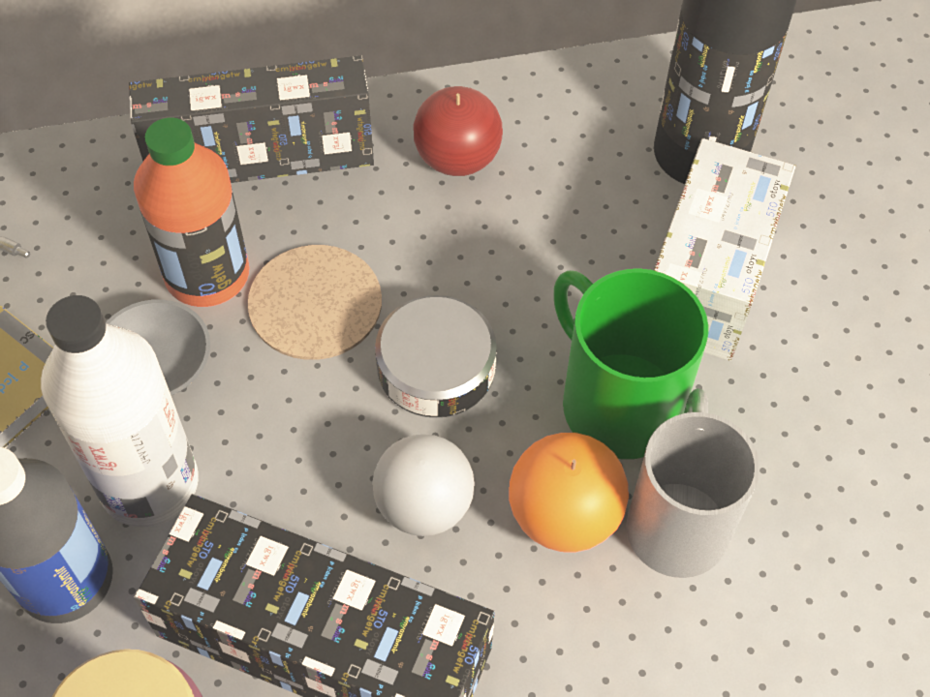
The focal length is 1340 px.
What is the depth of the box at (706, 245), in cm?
90.6
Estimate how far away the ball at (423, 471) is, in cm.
87.1
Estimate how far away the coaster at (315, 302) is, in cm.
98.7
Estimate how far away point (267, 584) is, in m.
0.80
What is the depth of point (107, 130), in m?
1.07
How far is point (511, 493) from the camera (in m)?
0.86
